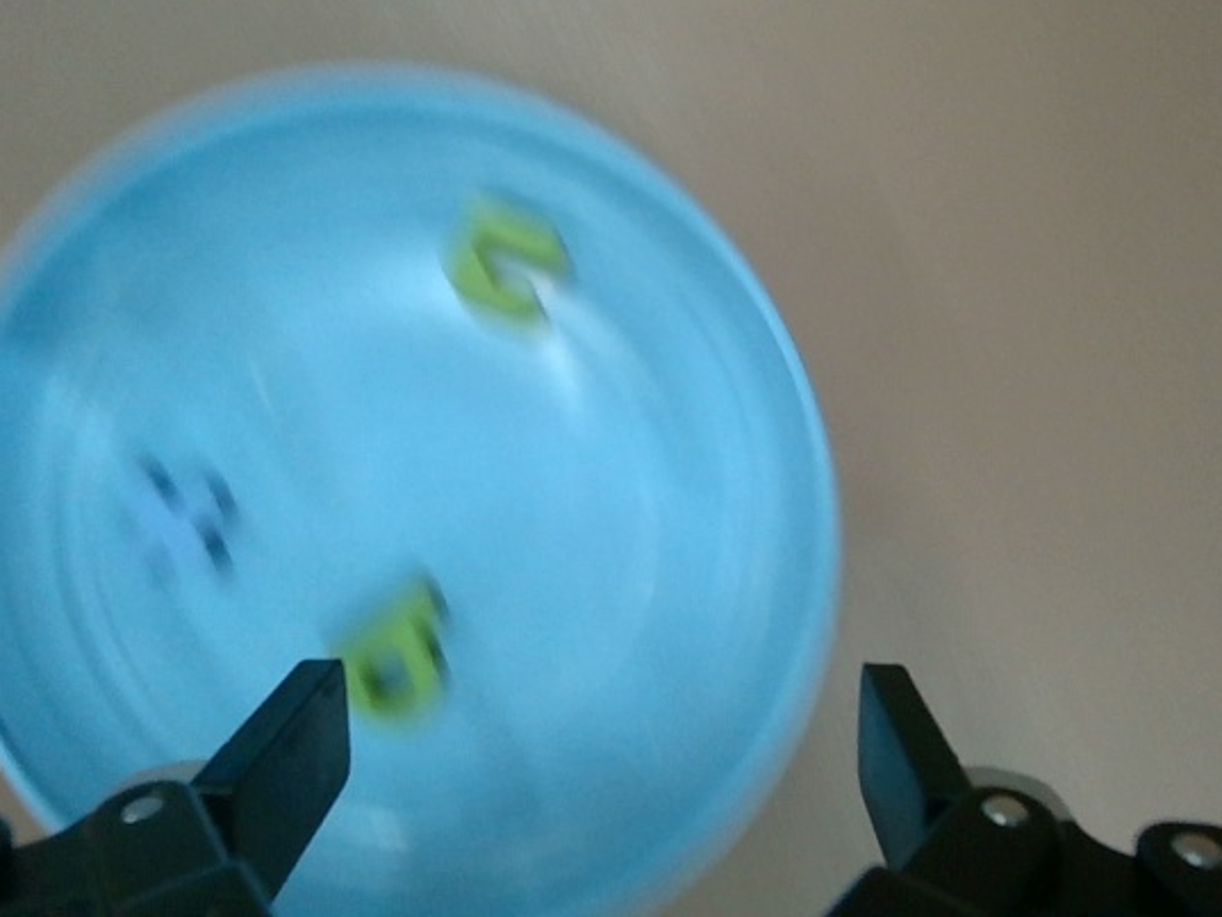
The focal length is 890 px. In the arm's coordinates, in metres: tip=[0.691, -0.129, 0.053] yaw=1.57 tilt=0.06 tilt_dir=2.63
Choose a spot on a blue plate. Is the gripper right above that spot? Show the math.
Blue plate: pixel (369, 369)
Spot straight below the gripper: (609, 628)
Error right in the picture ≈ -0.057 m
Error up in the picture ≈ 0.065 m
Picture right, in the arm's axes = (cos(yaw), sin(yaw)) = (cos(1.57), sin(1.57)) = (0.001, 1.000)
Picture up, in the arm's axes = (-sin(yaw), cos(yaw)) = (-1.000, 0.001)
Move = error right · picture right + error up · picture up = -0.057 · (0.001, 1.000) + 0.065 · (-1.000, 0.001) = (-0.065, -0.057) m
Goal = tip + move = (0.691, -0.129) + (-0.065, -0.057) = (0.626, -0.186) m
Length of the move = √((-0.065)² + (-0.057)²) = 0.086 m
Lined up (within 0.02 m)? 0.086 ≥ 0.02, so no
